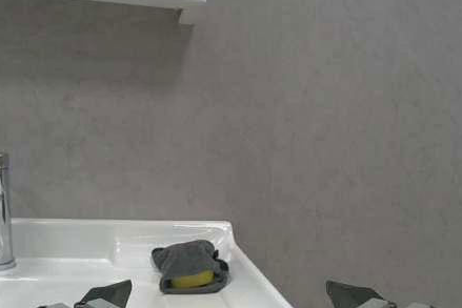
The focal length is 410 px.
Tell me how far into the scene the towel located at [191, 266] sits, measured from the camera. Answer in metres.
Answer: around 0.622 m
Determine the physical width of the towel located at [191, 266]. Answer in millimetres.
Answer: around 105 mm
